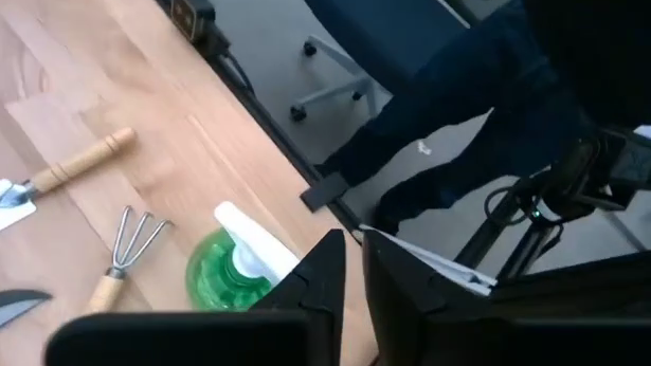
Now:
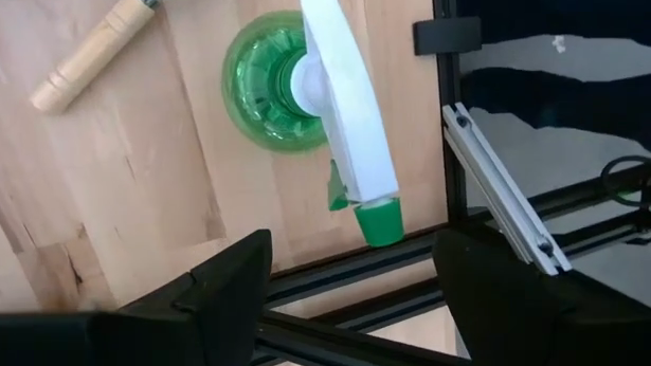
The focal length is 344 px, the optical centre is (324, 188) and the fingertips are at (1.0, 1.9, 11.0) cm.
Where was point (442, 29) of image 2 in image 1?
[319, 189]
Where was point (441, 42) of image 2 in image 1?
[324, 196]
